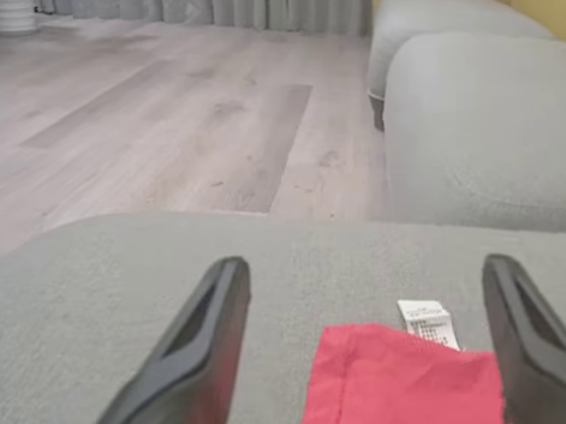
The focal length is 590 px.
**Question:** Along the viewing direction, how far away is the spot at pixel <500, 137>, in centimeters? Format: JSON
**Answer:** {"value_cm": 73}

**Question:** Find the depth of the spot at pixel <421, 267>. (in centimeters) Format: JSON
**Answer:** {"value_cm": 39}

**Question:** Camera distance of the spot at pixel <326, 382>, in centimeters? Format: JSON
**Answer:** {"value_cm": 28}

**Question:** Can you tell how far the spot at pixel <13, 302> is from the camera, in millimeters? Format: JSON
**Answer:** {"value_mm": 382}

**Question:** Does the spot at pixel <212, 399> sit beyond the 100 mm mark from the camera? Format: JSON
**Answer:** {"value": false}

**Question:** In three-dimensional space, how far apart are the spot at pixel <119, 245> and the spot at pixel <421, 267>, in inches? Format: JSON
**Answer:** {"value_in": 9}

